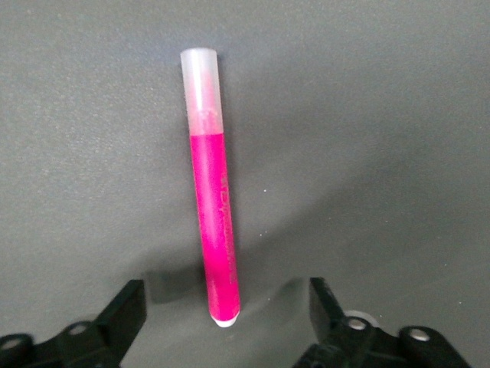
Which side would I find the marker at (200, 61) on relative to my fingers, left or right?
Left
